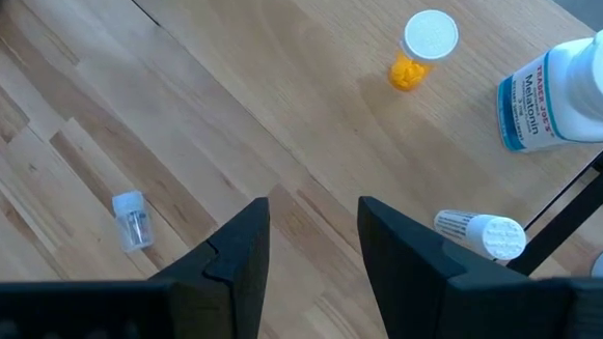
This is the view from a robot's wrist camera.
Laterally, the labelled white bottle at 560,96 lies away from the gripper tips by twelve centimetres to the right.
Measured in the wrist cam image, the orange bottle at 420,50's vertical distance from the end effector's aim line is four centimetres up.
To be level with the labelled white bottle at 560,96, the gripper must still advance six centimetres.
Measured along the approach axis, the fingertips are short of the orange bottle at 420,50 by eight centimetres.
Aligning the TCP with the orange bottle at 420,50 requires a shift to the right.
